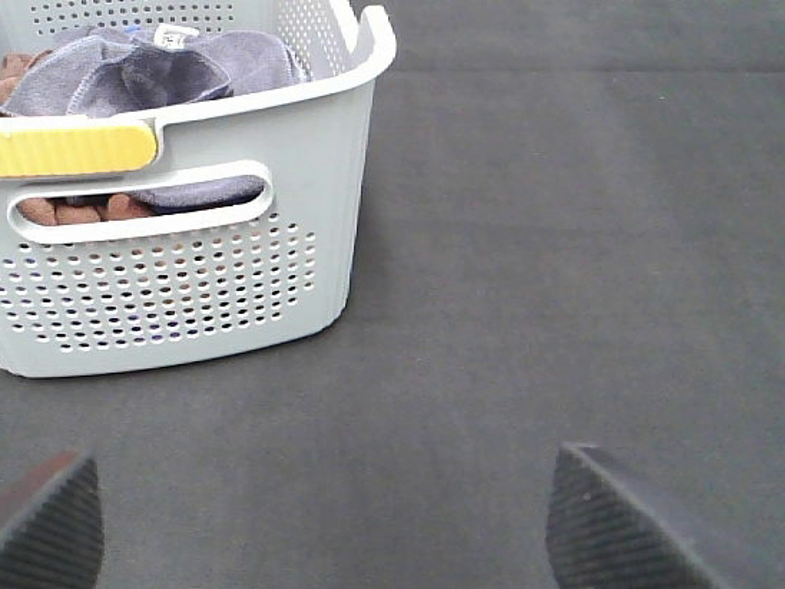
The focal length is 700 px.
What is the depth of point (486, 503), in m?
0.393
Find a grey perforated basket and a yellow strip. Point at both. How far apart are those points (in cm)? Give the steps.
Grey perforated basket: at (171, 287), depth: about 38.3 cm
Yellow strip: at (13, 144), depth: about 28.9 cm
Gap in the image plane: about 7.0 cm
Depth gap = 38.3 - 28.9 = 9.4 cm
Distance = sqrt(gap in the image plane^2 + depth gap^2) = sqrt(7.0^2 + 9.4^2) = 11.7 cm
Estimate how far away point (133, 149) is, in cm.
29.9
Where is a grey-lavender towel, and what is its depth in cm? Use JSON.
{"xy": [142, 73], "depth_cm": 48.2}
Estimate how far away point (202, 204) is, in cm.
38.5
